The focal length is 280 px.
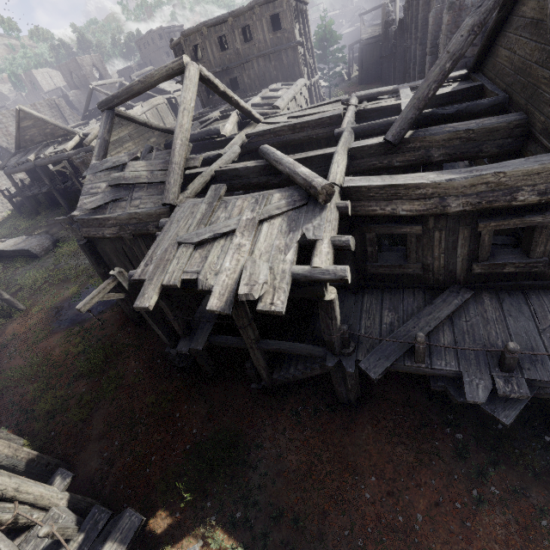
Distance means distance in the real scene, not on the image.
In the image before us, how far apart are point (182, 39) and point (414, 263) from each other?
1042 inches

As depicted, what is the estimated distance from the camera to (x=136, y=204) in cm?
898

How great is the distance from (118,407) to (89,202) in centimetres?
748

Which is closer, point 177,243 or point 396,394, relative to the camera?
point 177,243

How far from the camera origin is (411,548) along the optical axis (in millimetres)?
5730

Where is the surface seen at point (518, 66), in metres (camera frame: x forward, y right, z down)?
(7.03, 6.23, -5.33)

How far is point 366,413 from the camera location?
788 centimetres

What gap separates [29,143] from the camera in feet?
87.2

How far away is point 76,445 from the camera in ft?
30.7

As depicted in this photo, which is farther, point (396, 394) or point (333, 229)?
point (396, 394)

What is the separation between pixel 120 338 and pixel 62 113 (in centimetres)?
4114

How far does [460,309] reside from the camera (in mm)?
6641

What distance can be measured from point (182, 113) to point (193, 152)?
17.8 feet

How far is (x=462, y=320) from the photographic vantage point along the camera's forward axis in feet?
21.1

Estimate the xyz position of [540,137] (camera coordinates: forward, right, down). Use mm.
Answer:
(5898, 5705, -2958)

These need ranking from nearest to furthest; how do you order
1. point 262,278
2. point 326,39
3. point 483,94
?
point 262,278 < point 483,94 < point 326,39

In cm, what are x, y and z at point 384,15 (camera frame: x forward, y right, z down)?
(3475, 1385, -3274)

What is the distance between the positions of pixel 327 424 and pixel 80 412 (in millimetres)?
9183

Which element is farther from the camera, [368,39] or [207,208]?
[368,39]

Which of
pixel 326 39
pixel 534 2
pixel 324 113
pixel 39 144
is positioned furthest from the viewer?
pixel 326 39

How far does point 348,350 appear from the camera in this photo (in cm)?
652

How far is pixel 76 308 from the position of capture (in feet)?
23.3

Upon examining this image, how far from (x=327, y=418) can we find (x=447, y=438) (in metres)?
3.01
